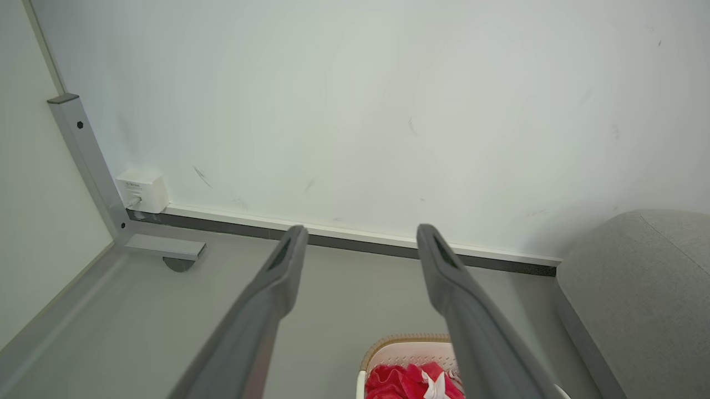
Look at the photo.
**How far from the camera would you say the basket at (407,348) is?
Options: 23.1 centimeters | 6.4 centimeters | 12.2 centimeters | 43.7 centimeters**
43.7 centimeters

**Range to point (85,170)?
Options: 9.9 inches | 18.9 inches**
18.9 inches

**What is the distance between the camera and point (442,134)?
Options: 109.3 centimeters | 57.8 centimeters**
57.8 centimeters

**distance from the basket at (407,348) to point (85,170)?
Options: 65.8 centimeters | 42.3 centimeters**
65.8 centimeters

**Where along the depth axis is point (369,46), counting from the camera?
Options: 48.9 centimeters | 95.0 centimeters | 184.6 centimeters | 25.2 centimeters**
48.9 centimeters

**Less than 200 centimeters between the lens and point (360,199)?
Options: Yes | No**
Yes

